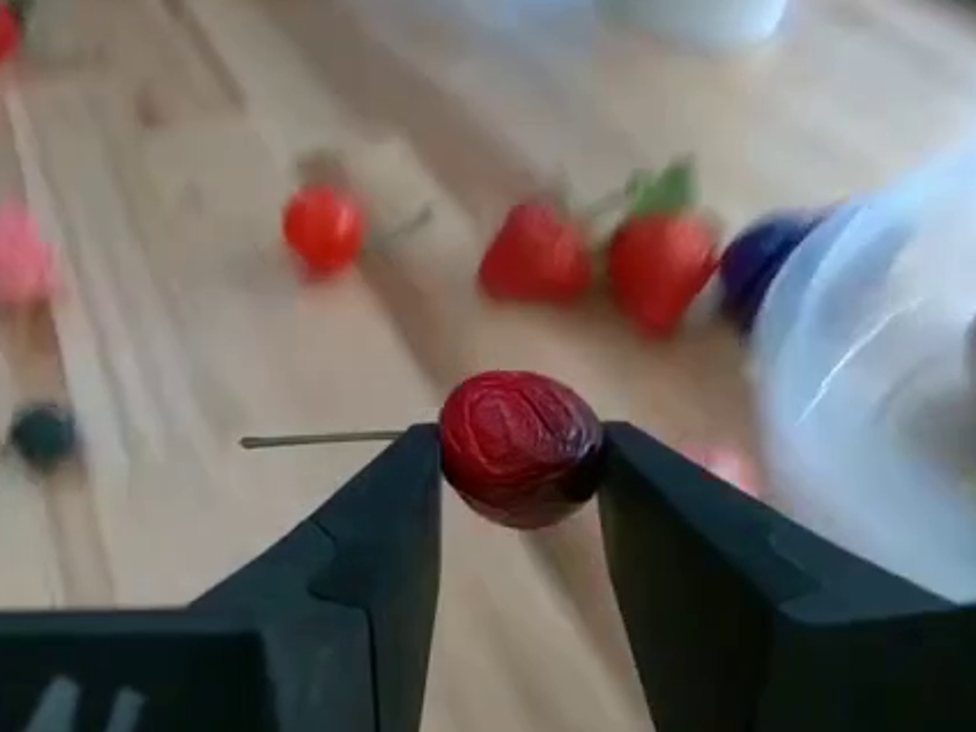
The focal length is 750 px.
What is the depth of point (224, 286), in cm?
22.9
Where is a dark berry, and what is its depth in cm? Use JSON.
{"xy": [47, 438], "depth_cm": 17.8}
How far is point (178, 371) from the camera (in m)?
0.20
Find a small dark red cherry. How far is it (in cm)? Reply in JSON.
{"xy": [519, 445], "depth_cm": 9.7}
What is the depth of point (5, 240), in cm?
20.8
